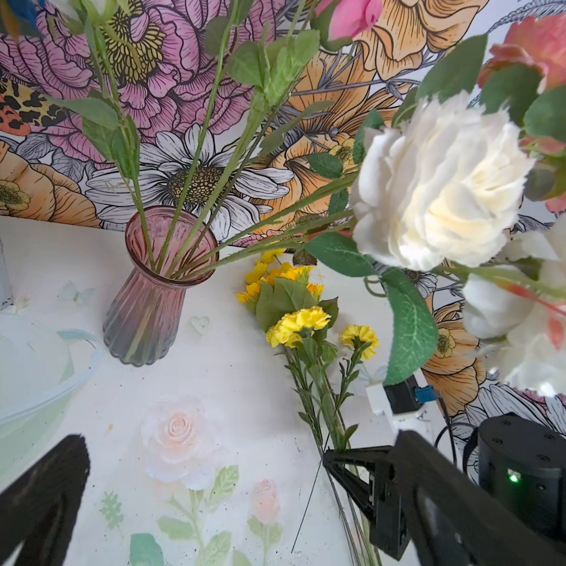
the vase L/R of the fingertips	left
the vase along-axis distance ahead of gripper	24 centimetres
